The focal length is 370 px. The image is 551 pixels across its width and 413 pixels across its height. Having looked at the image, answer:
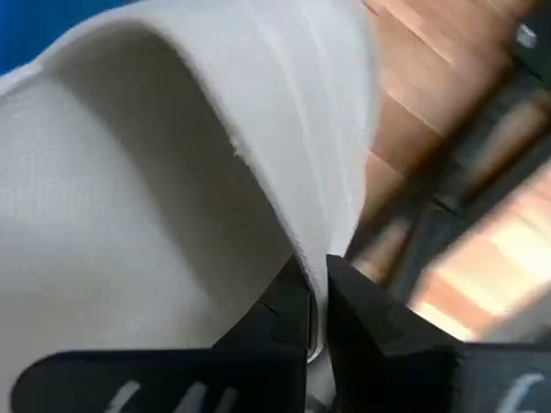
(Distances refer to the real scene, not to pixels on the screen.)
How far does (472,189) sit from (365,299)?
27.8 cm

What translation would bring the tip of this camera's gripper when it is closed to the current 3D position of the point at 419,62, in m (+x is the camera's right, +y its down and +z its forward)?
(0.094, -0.126, 0.164)

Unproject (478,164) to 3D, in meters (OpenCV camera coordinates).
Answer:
(0.166, -0.034, 0.300)

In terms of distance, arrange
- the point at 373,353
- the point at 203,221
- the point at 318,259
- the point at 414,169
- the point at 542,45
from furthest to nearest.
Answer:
the point at 414,169 → the point at 542,45 → the point at 203,221 → the point at 318,259 → the point at 373,353

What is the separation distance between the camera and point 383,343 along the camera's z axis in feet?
0.193

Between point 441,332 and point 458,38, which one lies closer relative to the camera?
point 441,332

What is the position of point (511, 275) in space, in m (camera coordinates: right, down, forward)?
(0.225, 0.066, 0.347)

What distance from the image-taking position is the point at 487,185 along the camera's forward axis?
30.5cm

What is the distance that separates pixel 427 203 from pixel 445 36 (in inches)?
5.22

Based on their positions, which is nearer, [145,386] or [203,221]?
[145,386]

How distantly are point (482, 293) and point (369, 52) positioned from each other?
25.7 cm

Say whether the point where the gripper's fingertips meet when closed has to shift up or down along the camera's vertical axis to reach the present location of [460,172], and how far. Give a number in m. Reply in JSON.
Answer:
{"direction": "up", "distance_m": 0.047}

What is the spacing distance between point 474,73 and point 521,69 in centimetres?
3.0

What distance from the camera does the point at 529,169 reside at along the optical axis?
0.952 ft

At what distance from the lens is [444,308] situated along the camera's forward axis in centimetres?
37.1

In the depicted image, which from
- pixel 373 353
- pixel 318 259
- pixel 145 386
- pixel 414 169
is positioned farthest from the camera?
pixel 414 169

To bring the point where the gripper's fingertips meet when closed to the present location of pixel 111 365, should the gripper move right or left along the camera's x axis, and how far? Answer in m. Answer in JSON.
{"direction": "left", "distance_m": 0.029}

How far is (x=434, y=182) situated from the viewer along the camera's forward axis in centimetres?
31.1

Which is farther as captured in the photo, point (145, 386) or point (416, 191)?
point (416, 191)

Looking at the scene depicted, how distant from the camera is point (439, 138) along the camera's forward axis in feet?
0.971

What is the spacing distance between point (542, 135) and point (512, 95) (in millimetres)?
49

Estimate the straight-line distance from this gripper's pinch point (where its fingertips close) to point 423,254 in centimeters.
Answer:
25.5

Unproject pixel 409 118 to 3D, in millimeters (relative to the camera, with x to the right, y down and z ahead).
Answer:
(106, -70, 293)

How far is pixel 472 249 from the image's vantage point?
0.338 meters

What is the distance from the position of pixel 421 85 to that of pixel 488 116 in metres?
0.054

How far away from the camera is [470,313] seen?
370mm

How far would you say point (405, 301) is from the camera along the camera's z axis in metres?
0.354
